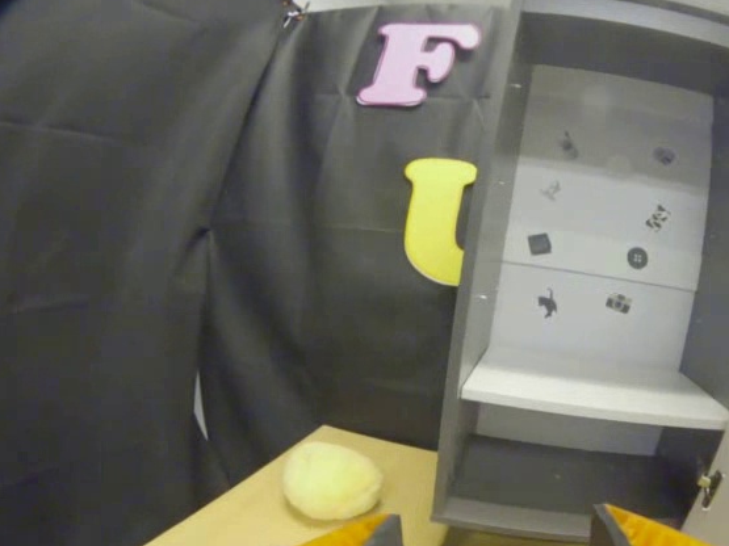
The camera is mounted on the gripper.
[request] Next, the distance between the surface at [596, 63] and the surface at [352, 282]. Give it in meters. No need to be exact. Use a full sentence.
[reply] Between the surface at [596, 63] and the surface at [352, 282], the distance is 0.72 m.
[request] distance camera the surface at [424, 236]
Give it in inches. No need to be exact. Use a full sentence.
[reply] In this image, the depth of the surface at [424, 236] is roughly 36 in.
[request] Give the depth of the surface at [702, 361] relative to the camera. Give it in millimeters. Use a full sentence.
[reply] Along the camera's viewing axis, the surface at [702, 361] is 482 mm out.
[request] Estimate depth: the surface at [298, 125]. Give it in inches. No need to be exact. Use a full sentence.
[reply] In this image, the depth of the surface at [298, 125] is roughly 41 in.
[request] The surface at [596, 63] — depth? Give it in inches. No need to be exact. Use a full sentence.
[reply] Relative to the camera, the surface at [596, 63] sits at a depth of 23 in.
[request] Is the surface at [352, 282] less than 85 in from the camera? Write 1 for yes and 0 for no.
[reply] 1
